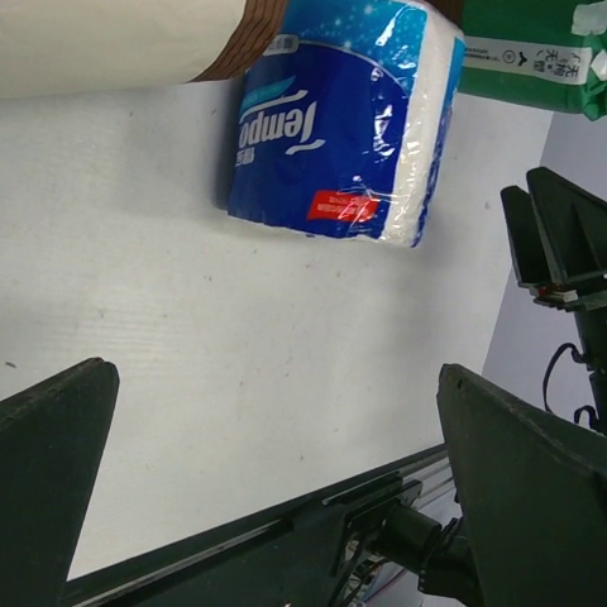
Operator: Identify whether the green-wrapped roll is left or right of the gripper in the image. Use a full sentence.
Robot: With respect to the fingers, the green-wrapped roll is located on the right.
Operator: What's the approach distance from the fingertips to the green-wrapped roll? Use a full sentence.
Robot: Depth-wise, along the approach, the green-wrapped roll lies in front of the fingers by 9.2 inches.
